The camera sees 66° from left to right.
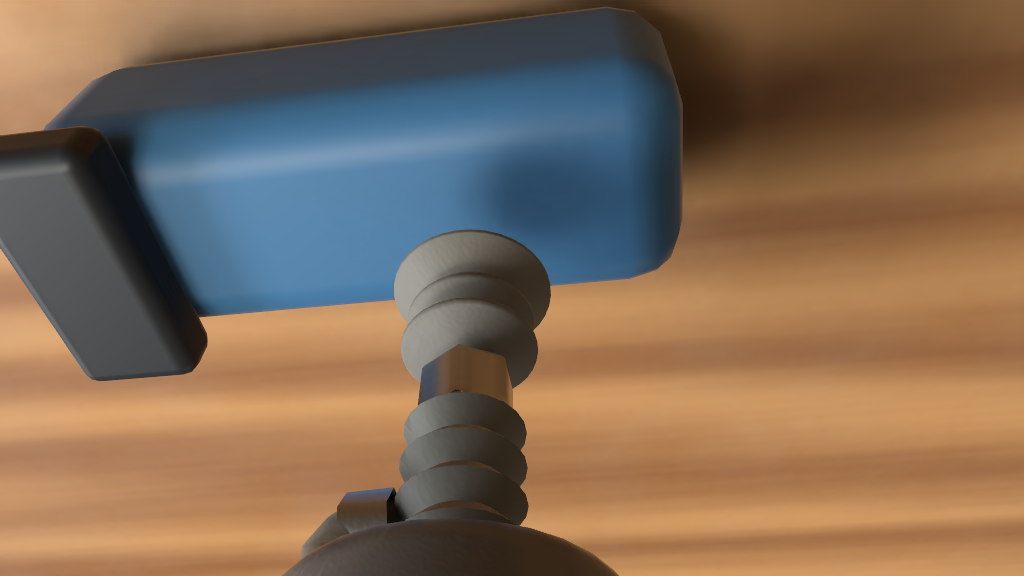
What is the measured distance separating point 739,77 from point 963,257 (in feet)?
0.28

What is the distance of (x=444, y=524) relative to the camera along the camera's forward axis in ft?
0.23

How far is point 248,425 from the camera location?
260mm

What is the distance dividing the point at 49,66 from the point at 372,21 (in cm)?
7.7

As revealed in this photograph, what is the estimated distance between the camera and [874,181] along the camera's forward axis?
0.641ft

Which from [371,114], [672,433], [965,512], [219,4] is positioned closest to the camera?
[371,114]

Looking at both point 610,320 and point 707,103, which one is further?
point 610,320

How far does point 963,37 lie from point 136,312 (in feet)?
0.61

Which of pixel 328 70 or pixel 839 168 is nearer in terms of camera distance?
pixel 328 70

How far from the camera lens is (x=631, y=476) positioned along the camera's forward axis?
27.2cm

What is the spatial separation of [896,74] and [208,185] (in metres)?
0.15

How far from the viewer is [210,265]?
16.0 cm

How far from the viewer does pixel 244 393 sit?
0.25 m

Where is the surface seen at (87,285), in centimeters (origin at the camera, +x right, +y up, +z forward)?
(-8.2, 0.0, 15.1)

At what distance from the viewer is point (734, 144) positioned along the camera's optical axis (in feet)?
0.62

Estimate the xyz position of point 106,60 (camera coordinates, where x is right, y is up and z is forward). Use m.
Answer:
(-0.093, 0.052, 0.180)

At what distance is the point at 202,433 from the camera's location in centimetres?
26.3

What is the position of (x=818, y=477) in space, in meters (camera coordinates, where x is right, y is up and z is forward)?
(0.106, -0.066, 0.270)

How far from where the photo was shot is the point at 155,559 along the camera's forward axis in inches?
12.31

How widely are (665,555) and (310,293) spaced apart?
20.0cm

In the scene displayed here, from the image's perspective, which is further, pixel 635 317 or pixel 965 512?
pixel 965 512

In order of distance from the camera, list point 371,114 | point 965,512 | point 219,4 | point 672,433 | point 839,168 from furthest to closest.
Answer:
point 965,512 → point 672,433 → point 839,168 → point 219,4 → point 371,114

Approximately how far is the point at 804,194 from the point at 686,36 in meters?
0.05
